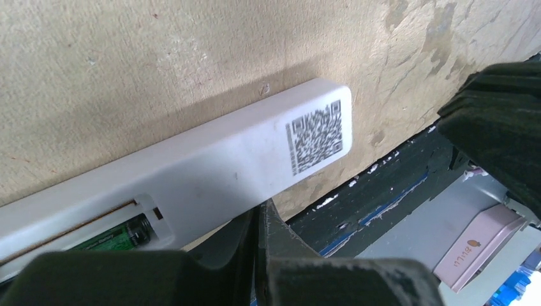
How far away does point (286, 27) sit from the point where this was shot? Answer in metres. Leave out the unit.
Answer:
0.105
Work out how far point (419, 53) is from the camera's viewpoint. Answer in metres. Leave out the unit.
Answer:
0.164
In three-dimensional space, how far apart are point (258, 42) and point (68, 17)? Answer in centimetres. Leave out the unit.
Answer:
5.7
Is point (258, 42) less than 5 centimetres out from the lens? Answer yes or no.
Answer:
No.
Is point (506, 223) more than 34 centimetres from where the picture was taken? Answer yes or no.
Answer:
Yes.
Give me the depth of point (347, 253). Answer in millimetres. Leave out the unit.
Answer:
255
